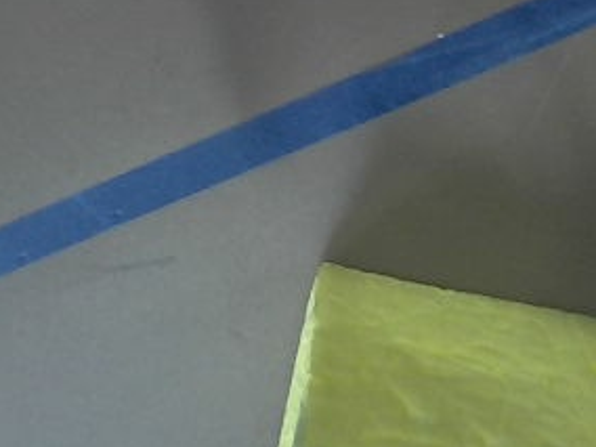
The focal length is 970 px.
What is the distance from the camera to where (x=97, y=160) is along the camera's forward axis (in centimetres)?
19.8

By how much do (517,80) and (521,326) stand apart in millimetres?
50

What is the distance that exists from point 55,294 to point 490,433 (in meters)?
0.097

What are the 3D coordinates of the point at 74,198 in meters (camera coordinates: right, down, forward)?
(-0.046, -0.005, 0.201)

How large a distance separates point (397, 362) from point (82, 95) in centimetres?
8.0

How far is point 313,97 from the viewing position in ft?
0.624

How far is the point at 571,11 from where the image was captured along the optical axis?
0.181 metres

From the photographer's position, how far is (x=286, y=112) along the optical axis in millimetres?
192

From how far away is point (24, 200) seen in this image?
0.663 ft

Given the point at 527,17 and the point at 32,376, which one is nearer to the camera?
the point at 527,17

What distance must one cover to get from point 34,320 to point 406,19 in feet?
0.334

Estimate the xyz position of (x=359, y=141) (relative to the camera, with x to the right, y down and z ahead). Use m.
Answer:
(0.012, -0.016, 0.194)

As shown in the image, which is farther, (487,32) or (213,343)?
(213,343)

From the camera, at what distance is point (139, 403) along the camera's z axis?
0.726ft

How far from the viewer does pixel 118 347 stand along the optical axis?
8.48 inches

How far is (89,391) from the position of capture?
0.723ft

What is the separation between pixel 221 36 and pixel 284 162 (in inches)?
1.13

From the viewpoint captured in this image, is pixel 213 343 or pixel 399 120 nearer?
pixel 399 120

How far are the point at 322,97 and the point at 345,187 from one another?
0.020m

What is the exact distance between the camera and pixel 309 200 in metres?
0.199

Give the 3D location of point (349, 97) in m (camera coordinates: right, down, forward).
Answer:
(0.010, -0.025, 0.190)
